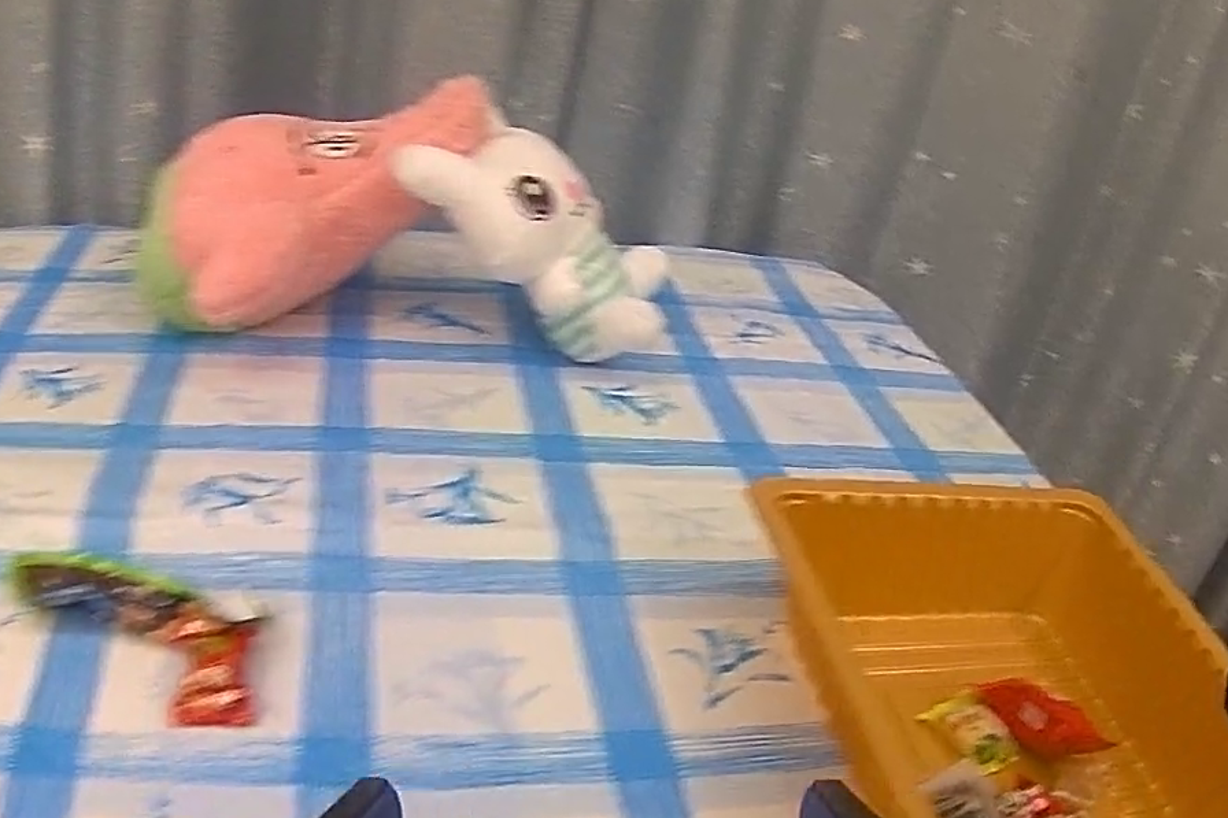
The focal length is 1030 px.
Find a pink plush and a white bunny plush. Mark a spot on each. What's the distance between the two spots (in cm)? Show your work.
Pink plush: at (277, 219), depth ≈ 55.1 cm
White bunny plush: at (551, 233), depth ≈ 58.5 cm
Difference across the image ≈ 15.8 cm
Depth difference = 58.5 - 55.1 = 3.4 cm
Total distance = √(difference across the image² + depth difference²) = √(15.8² + 3.4²) = 16.2 cm
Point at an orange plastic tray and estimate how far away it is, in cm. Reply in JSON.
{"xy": [921, 541], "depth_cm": 48.3}
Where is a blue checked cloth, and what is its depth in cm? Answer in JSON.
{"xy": [428, 535], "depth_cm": 48.5}
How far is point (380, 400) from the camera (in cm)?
57.8
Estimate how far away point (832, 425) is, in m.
0.642
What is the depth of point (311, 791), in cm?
36.0
